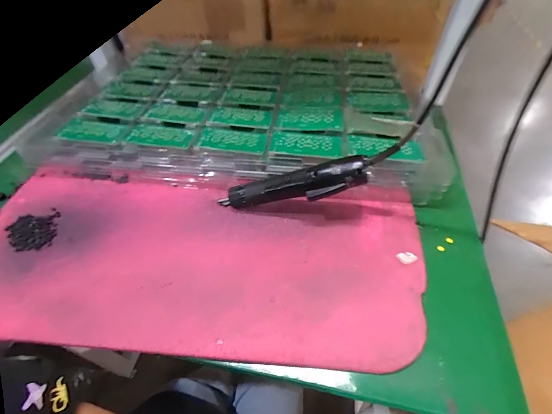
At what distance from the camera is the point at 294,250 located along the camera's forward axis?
1.306ft

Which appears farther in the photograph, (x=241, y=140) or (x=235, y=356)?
(x=241, y=140)

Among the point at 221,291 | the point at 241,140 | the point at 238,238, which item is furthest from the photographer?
the point at 241,140

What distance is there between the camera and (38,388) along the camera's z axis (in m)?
0.31

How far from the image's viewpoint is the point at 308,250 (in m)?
0.40

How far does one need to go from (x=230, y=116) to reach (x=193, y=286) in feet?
0.98

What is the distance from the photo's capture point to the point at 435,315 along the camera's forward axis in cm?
33.8

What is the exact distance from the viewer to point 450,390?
11.72 inches

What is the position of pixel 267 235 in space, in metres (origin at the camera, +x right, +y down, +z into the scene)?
(-0.012, 0.039, 0.410)

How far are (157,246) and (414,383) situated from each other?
13.83 inches

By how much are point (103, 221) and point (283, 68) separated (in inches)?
17.58

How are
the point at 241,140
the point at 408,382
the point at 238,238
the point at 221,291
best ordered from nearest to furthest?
the point at 408,382 < the point at 221,291 < the point at 238,238 < the point at 241,140

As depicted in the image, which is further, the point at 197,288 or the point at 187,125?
the point at 187,125

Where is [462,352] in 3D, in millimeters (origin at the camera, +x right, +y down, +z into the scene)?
(198, 154, 316)

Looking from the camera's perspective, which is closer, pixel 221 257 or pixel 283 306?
pixel 283 306

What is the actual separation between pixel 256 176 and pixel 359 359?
10.83 inches

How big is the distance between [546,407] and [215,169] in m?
0.48

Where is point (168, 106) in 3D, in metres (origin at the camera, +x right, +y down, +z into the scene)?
(-0.204, -0.191, 0.566)

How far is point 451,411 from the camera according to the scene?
0.937 feet

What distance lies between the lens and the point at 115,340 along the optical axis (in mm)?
334

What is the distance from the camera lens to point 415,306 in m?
0.34

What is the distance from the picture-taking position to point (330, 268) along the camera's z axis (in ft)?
1.24

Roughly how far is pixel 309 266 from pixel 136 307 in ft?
0.71
